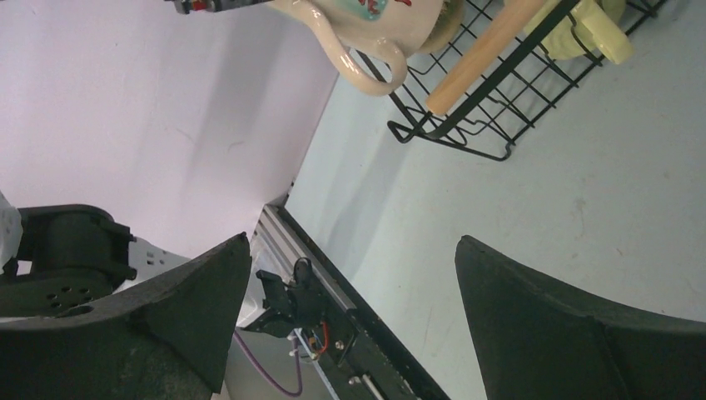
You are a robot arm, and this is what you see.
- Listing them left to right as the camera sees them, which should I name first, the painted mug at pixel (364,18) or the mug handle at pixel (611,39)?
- The painted mug
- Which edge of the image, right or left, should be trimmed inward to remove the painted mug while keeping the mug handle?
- Left
